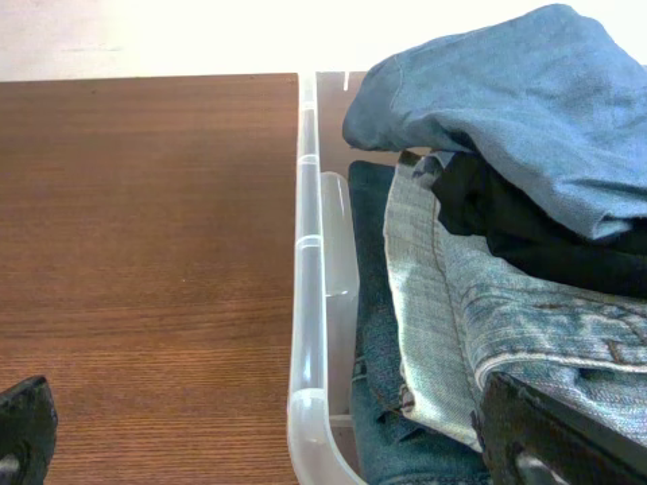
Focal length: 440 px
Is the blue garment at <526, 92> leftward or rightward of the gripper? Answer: The blue garment at <526, 92>? right.
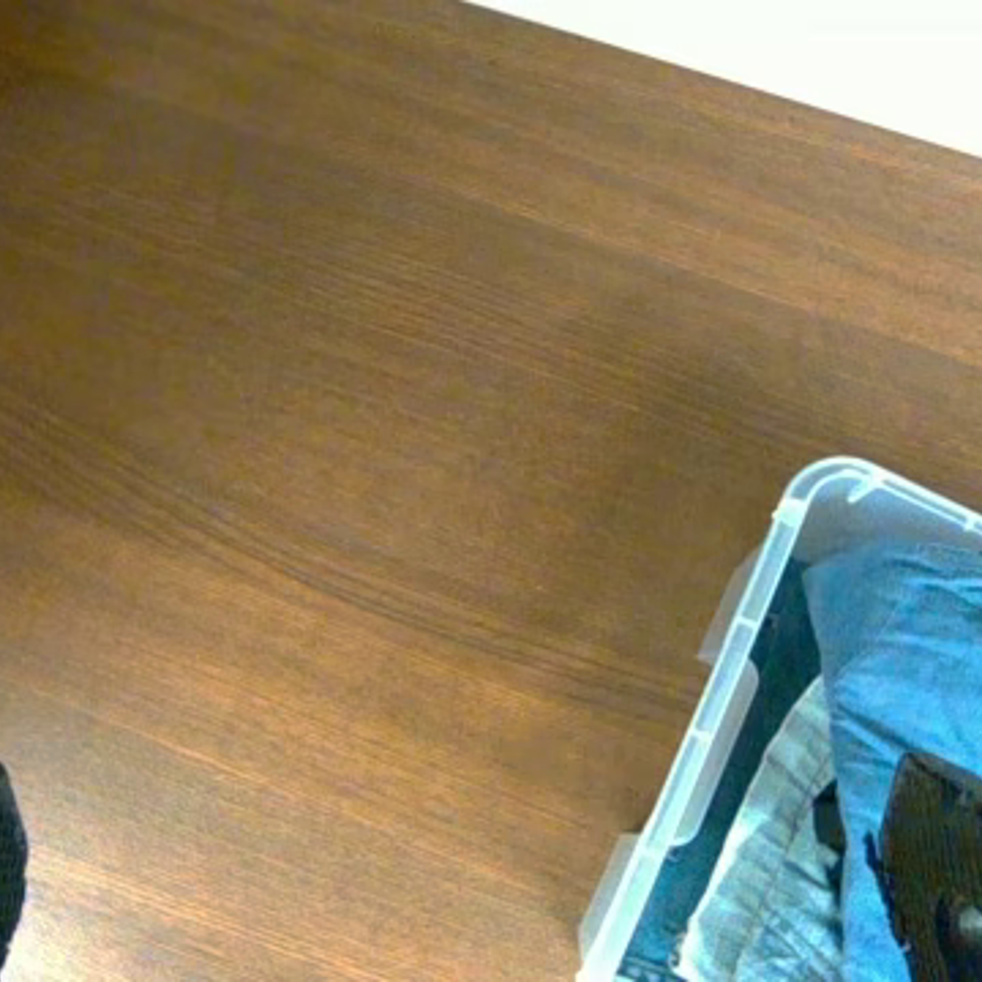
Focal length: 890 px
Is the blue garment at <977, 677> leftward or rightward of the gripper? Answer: The blue garment at <977, 677>? right.
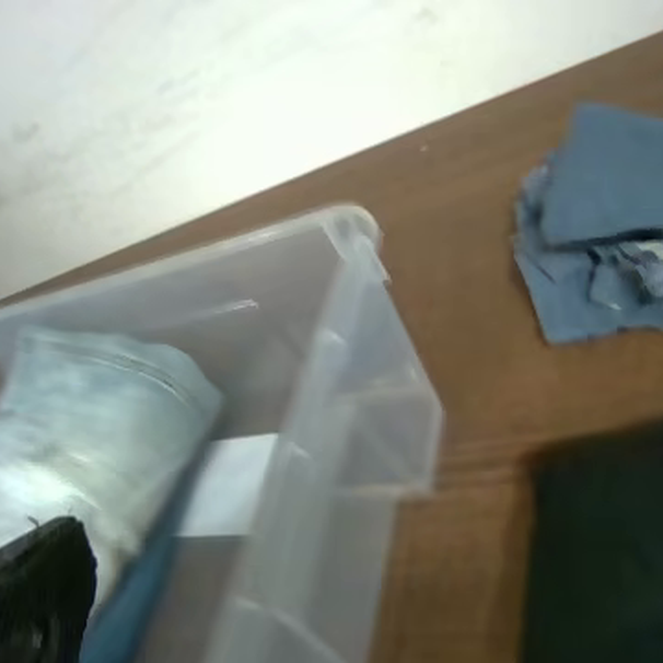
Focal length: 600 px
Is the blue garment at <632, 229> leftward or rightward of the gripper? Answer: The blue garment at <632, 229>? right.
